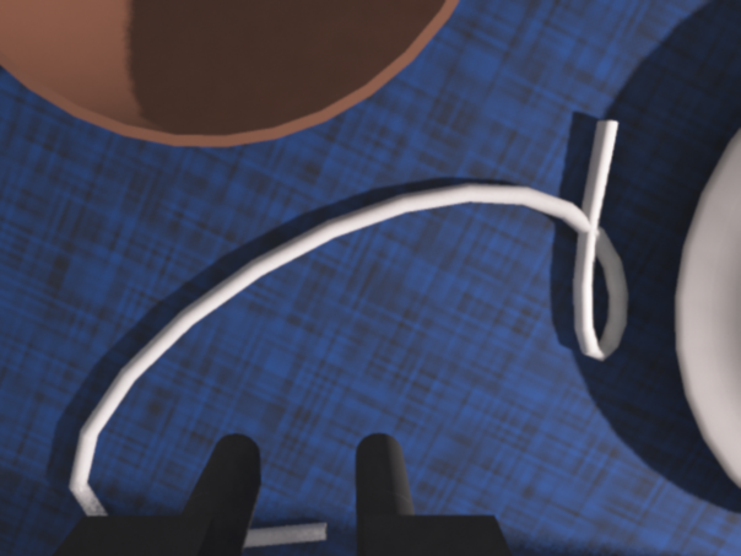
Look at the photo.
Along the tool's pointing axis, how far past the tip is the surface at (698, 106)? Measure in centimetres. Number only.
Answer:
8.0
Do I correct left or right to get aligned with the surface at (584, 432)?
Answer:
right
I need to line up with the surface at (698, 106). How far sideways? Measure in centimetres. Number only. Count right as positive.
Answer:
+13.0
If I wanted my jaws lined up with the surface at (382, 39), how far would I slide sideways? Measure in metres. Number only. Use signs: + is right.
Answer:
+0.020
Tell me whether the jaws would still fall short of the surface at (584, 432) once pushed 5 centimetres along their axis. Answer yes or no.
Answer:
Yes.
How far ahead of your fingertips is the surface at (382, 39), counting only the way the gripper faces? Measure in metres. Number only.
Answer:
0.055
